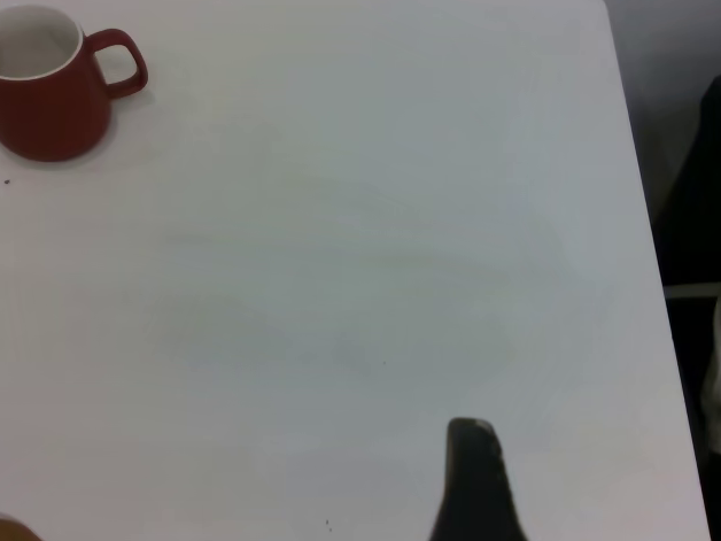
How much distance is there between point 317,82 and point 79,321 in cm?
28.7

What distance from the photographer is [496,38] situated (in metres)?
0.665

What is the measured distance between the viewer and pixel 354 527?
1.437 ft

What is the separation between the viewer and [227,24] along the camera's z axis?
0.643 m

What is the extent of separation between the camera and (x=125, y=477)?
0.441m

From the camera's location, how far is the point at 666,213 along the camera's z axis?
94.6 cm

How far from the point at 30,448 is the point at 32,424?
1.6 centimetres

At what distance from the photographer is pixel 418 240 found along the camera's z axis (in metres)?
0.547

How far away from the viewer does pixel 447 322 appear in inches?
20.24

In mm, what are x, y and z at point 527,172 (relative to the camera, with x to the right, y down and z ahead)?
(140, -82, 589)

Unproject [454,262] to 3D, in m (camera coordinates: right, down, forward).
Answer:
(0.072, -0.006, 0.540)

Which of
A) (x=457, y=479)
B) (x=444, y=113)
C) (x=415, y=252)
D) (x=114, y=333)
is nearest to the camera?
(x=457, y=479)

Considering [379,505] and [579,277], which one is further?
[579,277]

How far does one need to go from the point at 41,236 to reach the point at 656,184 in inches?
32.73

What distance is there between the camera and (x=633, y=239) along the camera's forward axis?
565mm

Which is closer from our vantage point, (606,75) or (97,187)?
(97,187)

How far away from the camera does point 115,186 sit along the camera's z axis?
0.547 m

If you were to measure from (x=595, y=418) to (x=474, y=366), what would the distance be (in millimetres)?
88

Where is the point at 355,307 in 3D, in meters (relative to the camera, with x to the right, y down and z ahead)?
(-0.004, 0.027, 0.514)

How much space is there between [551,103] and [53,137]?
0.415 metres

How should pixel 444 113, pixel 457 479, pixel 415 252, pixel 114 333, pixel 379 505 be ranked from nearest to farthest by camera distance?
pixel 457 479, pixel 379 505, pixel 114 333, pixel 415 252, pixel 444 113

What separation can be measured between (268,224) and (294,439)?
0.170 m

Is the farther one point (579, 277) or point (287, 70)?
point (287, 70)
